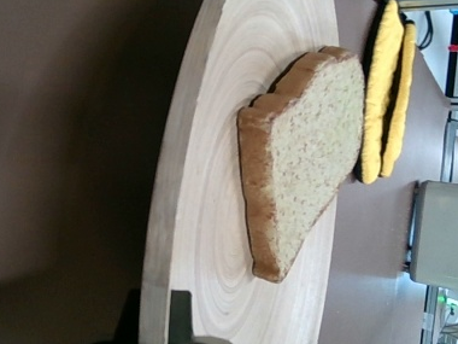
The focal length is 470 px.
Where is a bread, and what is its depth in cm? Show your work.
Location: (305, 155)
Endpoints: (300, 56), (300, 248)
Span in pixels = 248 - 56 = 192 px
Real span ≈ 11.7 cm
Distance from the camera = focal length × real span / span in pixels = 470 × 11.7 / 192 = 28.6 cm
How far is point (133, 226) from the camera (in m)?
0.225
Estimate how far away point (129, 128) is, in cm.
21.7
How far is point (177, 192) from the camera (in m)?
0.126
